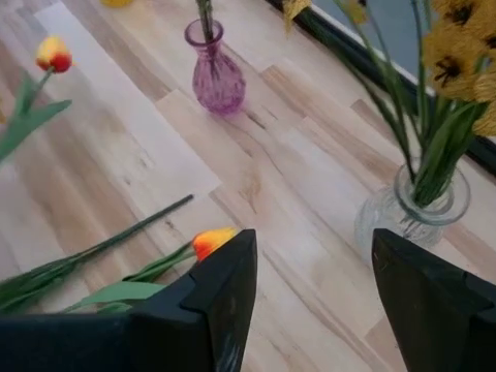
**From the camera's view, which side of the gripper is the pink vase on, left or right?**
Left

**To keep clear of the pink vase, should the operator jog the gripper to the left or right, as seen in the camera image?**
Right

